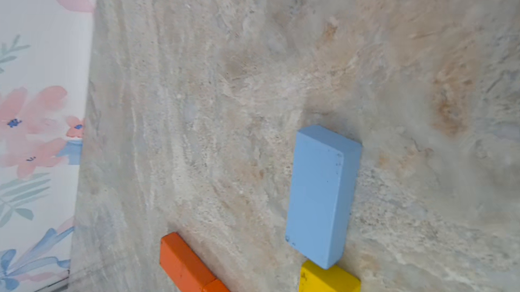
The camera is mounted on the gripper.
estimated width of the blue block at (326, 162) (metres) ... 0.032
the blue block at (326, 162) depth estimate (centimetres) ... 16.8
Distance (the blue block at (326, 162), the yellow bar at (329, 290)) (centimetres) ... 6.2
